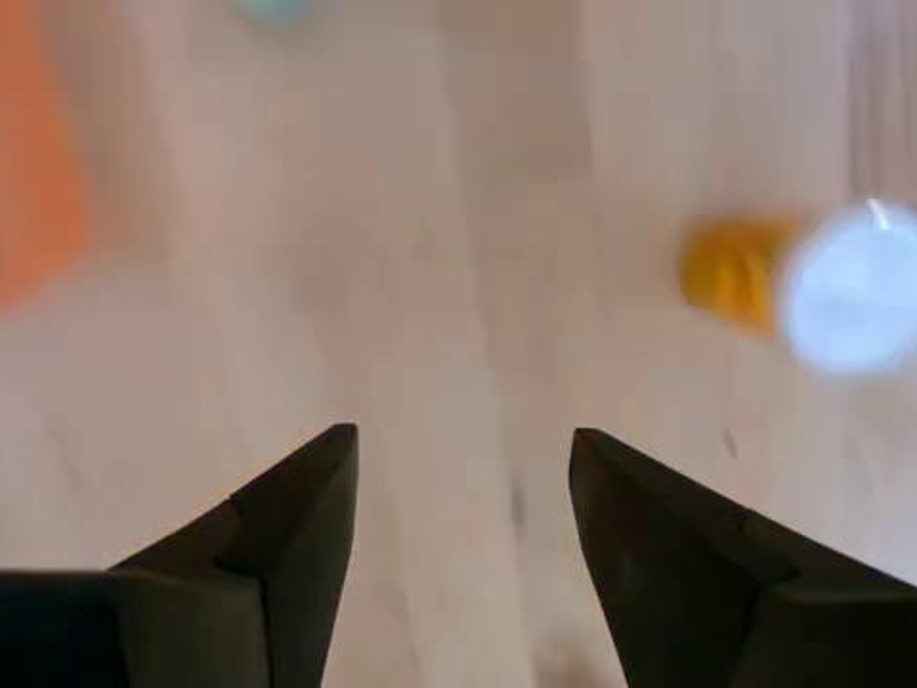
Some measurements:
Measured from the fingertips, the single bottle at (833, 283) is 12.6 cm away.
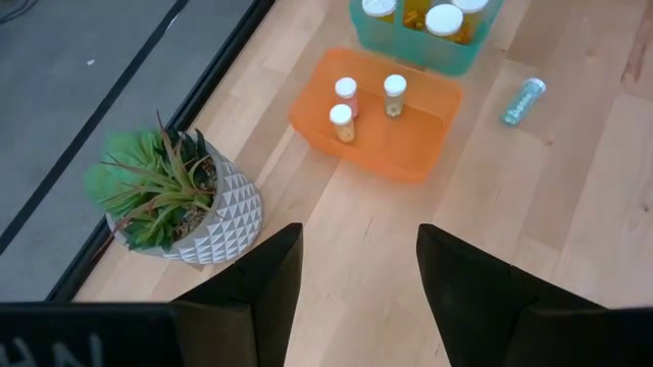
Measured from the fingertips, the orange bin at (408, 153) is 34.9 cm away.
